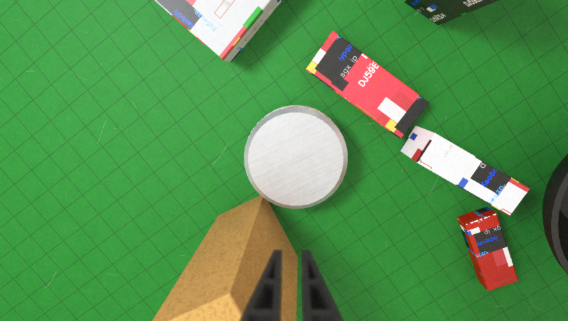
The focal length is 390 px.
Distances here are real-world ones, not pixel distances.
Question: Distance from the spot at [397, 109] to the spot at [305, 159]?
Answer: 0.088 m.

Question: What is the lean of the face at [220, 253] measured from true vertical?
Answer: 0°.

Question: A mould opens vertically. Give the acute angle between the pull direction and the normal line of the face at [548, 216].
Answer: 80°.

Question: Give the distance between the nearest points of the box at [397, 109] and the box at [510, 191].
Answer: 0.007 m.

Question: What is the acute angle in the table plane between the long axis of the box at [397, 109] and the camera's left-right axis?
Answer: 35°.

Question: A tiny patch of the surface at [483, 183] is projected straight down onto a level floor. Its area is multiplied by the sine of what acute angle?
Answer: 90°.

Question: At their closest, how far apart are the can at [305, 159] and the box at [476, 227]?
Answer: 0.114 m.

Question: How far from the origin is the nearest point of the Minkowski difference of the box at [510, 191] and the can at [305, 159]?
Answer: 0.049 m.

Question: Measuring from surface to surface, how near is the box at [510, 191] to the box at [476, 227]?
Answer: 0.011 m.

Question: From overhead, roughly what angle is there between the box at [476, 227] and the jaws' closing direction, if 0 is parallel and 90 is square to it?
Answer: 68°.

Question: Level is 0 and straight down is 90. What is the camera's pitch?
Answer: 78°.

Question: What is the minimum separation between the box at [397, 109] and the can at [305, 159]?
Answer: 0.021 m.

